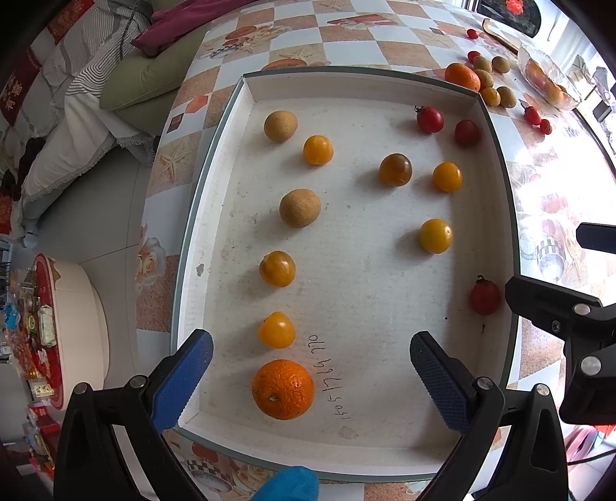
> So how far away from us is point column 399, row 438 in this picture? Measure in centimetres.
Maybe 12.3 cm.
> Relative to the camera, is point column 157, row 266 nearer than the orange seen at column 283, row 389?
Nope
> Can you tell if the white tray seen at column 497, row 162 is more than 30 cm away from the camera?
Nope
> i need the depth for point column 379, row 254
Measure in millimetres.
145 mm.
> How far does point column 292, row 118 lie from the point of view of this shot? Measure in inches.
Somewhere near 6.0 in.
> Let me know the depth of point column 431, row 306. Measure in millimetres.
Maybe 136 mm.
